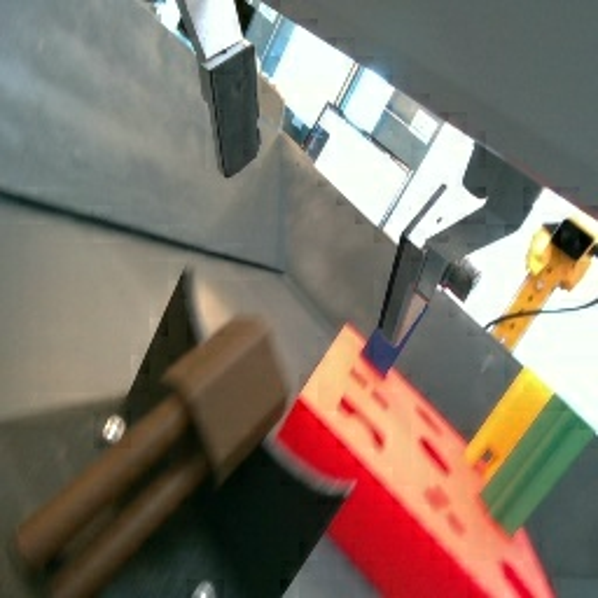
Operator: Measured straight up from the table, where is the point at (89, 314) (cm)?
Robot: approx. 0.0 cm
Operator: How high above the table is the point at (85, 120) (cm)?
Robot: approx. 5.7 cm
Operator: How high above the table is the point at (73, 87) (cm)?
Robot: approx. 7.1 cm
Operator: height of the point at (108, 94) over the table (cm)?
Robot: approx. 7.9 cm
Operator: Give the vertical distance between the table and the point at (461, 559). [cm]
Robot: approx. 4.0 cm
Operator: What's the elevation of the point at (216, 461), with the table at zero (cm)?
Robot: approx. 5.1 cm
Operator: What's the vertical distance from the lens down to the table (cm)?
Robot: approx. 13.9 cm
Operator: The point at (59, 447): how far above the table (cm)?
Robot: approx. 0.0 cm
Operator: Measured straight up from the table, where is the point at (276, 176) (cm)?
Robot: approx. 10.1 cm
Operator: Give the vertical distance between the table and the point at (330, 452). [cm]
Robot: approx. 3.1 cm
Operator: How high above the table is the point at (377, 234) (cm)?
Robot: approx. 13.4 cm
